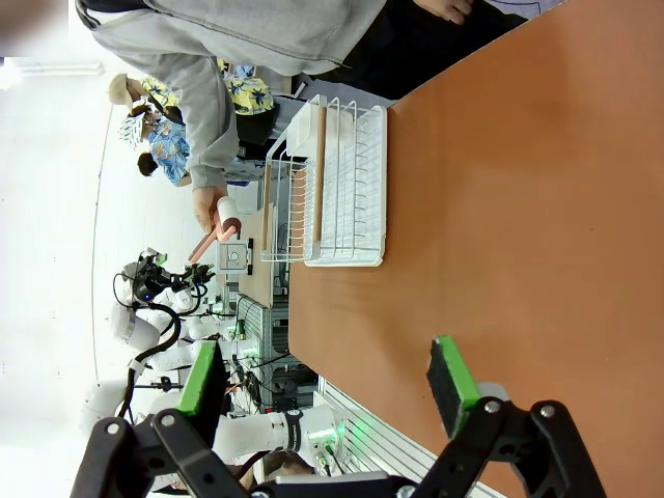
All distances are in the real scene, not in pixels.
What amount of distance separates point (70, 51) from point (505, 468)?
4.485 meters

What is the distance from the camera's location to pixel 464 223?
1.686 feet

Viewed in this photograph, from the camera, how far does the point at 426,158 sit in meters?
0.603

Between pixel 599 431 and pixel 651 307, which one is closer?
pixel 651 307

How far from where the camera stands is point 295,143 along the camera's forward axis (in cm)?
76.4

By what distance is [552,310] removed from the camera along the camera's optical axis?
363 millimetres

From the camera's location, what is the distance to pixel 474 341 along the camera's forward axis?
0.479 metres

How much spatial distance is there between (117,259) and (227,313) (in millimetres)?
1584

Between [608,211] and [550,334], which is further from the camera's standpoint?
[550,334]

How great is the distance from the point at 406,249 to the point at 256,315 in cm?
153.5

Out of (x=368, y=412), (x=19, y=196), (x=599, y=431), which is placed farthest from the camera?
(x=19, y=196)

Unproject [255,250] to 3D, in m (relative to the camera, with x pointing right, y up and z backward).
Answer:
(-0.453, 0.034, -2.182)

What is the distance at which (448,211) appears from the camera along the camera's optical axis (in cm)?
54.6

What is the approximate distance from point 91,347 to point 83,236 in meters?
1.079

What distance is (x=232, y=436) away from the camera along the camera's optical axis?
836 millimetres

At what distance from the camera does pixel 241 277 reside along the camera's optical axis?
8.200 feet

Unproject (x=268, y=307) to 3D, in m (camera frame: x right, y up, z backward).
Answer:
(-0.332, -0.264, -1.904)
